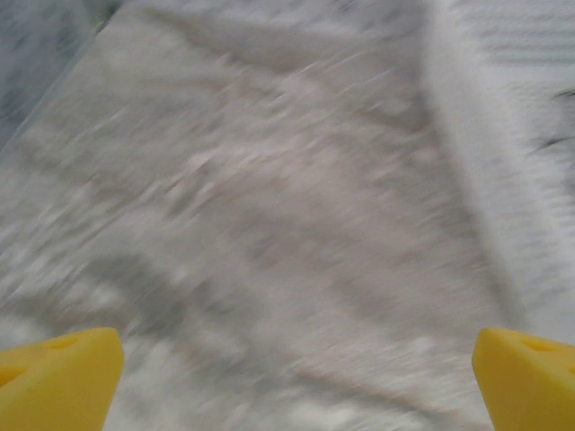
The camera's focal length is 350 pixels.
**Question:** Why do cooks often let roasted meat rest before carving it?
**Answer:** Resting helps the meat hold on to its juices, so it stays moister when cut.

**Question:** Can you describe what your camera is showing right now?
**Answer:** I see a blurry, crumpled-looking greyish-beige surface filling most of the view, with pale, white-grey areas bordering it along the top and the right. Two yellow gripper fingertips show at the bottom left and bottom right corners. Nothing is visible between them except the wrinkled surface.

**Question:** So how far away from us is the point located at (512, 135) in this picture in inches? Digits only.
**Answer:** 8.1

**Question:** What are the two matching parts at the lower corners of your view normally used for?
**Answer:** Gripping and picking up objects.

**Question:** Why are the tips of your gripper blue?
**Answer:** They aren't blue; the gripper tips I can see are yellow.

